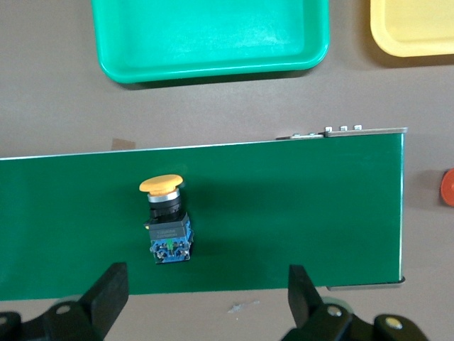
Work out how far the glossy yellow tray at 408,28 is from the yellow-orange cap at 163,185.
About 321 millimeters, straight-line.
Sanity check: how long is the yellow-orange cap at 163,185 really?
About 39 millimeters, I think.
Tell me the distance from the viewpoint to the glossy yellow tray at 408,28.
Maybe 308 millimeters.
